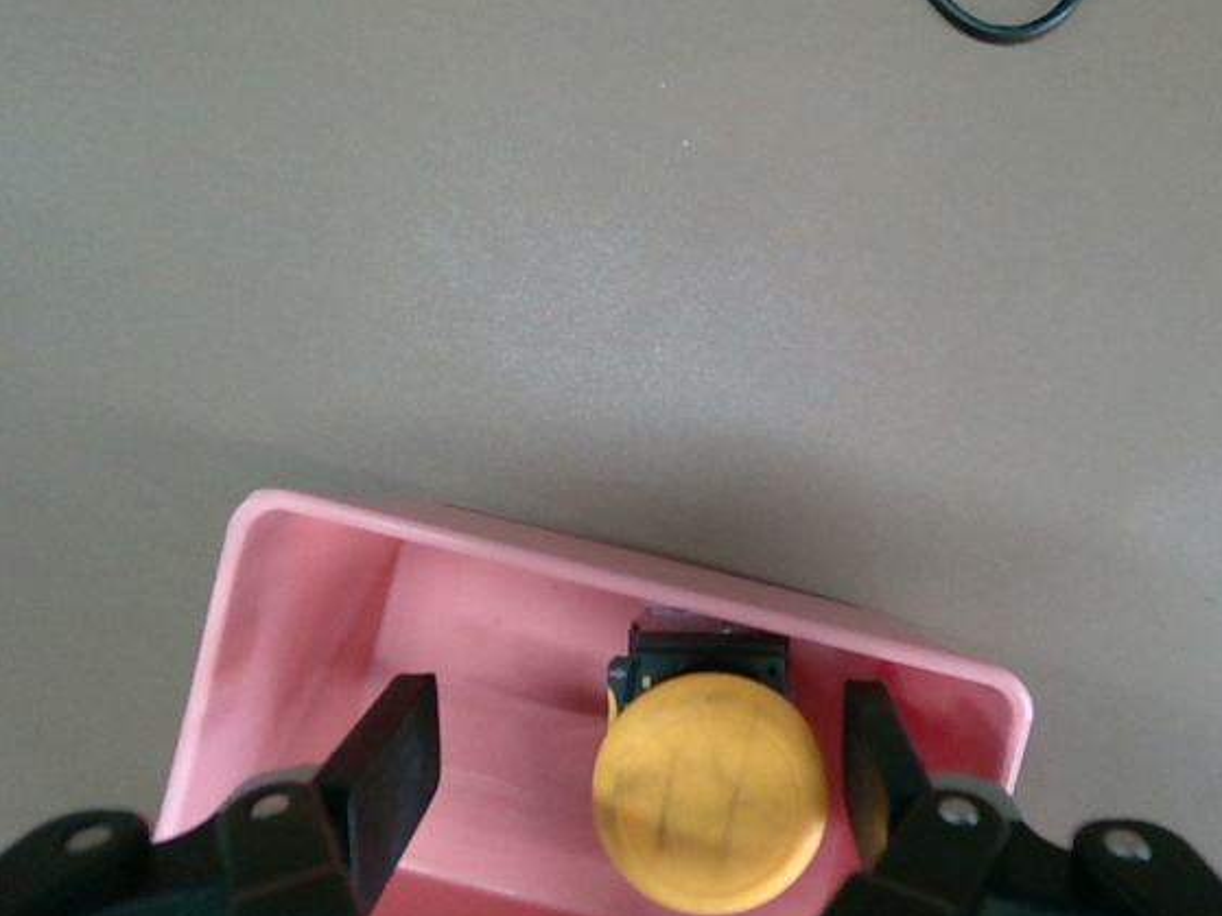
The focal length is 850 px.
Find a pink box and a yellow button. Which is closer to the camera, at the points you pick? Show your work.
Pink box: at (339, 597), depth ≈ 18.7 cm
Yellow button: at (709, 785), depth ≈ 13.8 cm
Comparison: 13.8 < 18.7
Closer: yellow button
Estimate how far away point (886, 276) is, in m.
0.219
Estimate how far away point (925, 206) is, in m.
0.219
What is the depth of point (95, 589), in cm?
21.7
